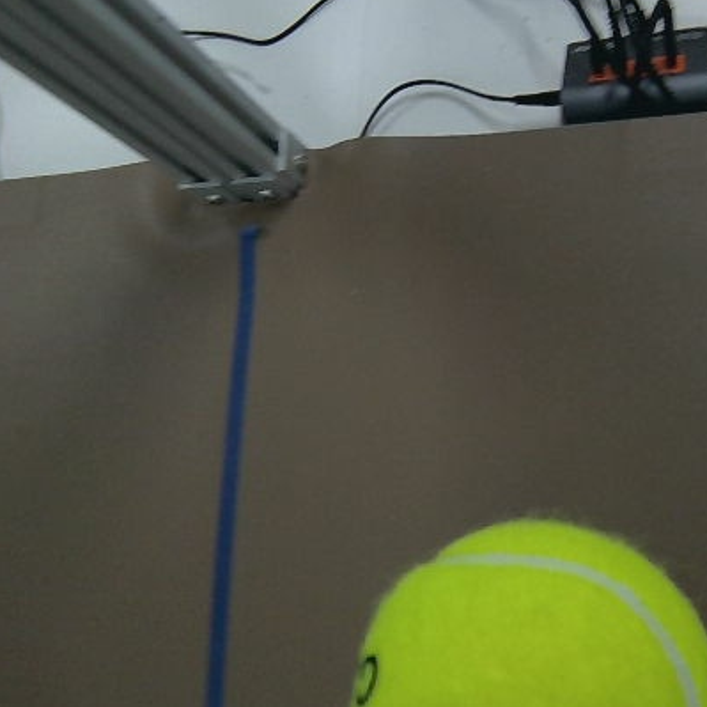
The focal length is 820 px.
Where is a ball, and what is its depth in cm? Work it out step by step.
Pixel: (537, 635)
Edge pixels: (369, 632), (704, 632)
Size in pixels = 704 - 369 = 335 px
Actual size: about 5.9 cm
Distance = focal length * actual size / size in pixels = 820 * 5.9 / 335 = 14.4 cm
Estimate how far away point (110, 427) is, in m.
0.456
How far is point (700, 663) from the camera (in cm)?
13.7
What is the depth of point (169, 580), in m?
0.421
